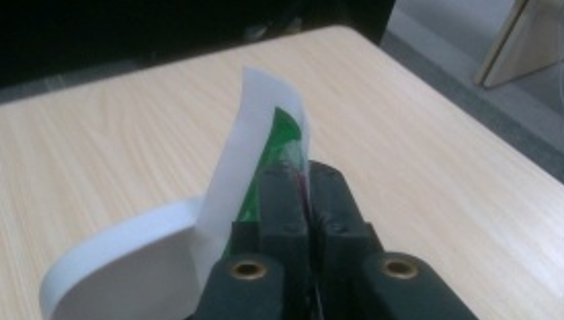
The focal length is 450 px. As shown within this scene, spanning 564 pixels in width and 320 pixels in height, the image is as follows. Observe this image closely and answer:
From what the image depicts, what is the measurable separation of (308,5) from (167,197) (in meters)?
0.958

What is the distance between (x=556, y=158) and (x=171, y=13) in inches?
52.73

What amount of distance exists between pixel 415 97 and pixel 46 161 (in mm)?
385

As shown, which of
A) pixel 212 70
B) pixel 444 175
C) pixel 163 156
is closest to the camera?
pixel 163 156

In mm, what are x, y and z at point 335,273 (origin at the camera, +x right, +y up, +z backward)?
(9, -20, -78)

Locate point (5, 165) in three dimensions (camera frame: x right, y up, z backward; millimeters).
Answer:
(-232, -4, -357)

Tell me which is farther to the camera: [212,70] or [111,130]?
[212,70]

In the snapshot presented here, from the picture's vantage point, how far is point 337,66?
53.2 centimetres

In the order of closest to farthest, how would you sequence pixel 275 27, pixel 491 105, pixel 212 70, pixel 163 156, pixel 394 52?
pixel 163 156
pixel 212 70
pixel 275 27
pixel 491 105
pixel 394 52

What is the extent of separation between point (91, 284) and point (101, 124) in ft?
1.041

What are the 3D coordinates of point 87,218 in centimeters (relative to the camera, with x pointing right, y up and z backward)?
(-15.0, -4.5, -33.4)

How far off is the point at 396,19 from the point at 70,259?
2199 mm

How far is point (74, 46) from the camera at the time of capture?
2.826 ft

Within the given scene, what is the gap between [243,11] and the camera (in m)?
1.071

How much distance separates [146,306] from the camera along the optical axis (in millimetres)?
129

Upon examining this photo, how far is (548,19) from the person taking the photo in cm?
165.5

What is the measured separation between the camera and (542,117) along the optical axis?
5.596 feet

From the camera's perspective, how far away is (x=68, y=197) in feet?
1.129

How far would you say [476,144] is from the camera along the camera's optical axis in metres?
0.466

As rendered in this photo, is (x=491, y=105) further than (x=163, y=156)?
Yes

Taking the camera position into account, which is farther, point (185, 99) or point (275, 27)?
point (275, 27)

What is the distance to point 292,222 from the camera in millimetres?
82
